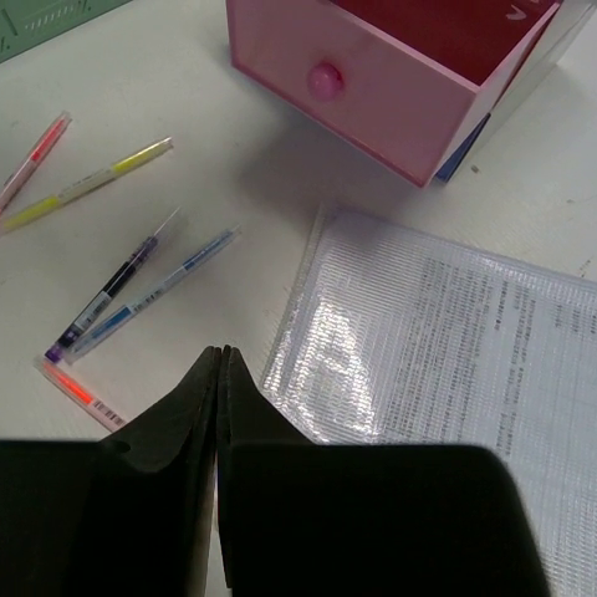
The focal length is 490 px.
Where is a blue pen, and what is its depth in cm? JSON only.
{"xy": [102, 330], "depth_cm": 33.5}
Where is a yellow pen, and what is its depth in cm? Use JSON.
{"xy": [144, 156], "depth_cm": 38.6}
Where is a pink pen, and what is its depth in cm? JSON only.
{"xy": [41, 148], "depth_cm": 38.7}
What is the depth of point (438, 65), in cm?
21.5
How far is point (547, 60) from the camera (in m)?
0.35
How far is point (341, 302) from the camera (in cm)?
33.8
